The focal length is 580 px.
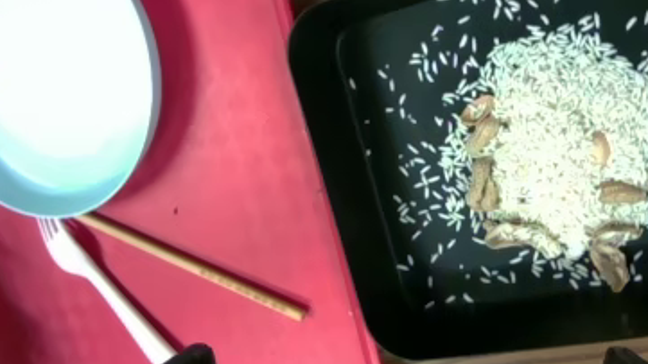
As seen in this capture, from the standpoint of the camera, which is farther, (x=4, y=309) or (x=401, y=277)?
(x=4, y=309)

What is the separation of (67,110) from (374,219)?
21.0cm

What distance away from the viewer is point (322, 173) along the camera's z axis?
298 millimetres

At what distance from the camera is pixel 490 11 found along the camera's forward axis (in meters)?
0.276

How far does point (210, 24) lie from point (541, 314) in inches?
9.60

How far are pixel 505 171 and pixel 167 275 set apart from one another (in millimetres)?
231

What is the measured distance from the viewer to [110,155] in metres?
0.385

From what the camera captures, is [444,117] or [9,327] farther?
[9,327]

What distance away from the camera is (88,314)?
434mm

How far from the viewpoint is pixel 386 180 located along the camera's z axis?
0.321 meters

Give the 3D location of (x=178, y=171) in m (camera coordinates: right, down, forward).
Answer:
(-0.087, -0.007, 0.374)

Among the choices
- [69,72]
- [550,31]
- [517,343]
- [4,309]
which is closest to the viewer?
[550,31]

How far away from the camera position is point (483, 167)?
0.965 ft

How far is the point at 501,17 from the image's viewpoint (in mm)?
275

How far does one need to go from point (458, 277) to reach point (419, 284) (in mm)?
24

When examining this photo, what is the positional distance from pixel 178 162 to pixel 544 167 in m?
0.218

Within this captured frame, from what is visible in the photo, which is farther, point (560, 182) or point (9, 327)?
point (9, 327)

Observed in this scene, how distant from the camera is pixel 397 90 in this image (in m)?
0.305

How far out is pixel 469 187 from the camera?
303mm

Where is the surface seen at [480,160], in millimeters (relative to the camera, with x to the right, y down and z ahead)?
(81, -11, 295)

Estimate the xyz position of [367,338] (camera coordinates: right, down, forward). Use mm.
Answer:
(26, 89, 335)

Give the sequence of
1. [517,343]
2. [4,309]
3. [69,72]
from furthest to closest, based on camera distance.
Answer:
[4,309], [69,72], [517,343]

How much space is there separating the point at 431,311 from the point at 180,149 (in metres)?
0.179
